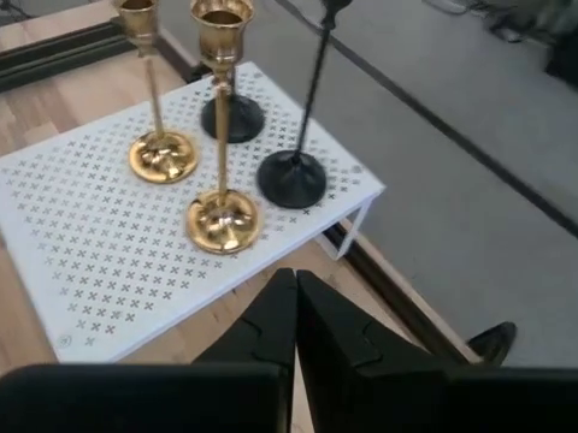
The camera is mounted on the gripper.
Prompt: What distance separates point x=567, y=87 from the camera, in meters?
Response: 2.332 m

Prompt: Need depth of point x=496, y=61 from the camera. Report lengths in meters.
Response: 2.398 m

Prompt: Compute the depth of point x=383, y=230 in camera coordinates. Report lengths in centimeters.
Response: 158.6 cm

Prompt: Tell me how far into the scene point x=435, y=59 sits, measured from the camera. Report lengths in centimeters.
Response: 234.2 cm

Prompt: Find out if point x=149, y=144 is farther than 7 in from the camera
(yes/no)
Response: yes

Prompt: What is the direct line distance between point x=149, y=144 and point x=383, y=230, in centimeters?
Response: 132.5 cm

